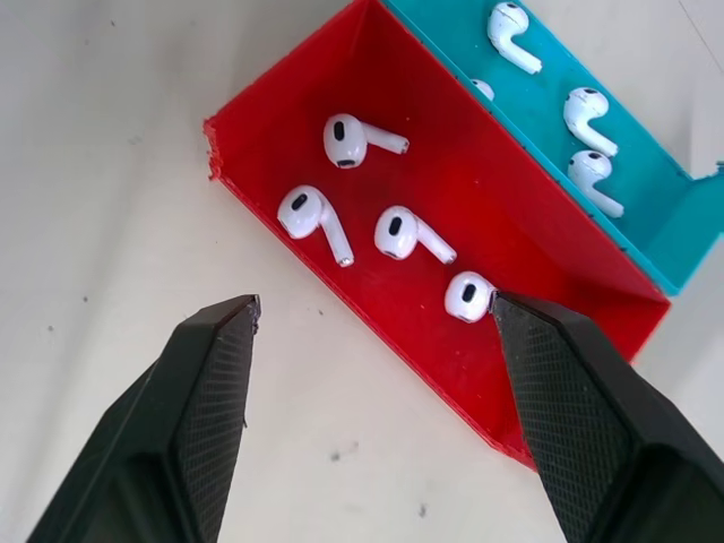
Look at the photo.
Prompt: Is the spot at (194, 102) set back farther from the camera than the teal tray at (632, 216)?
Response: nope

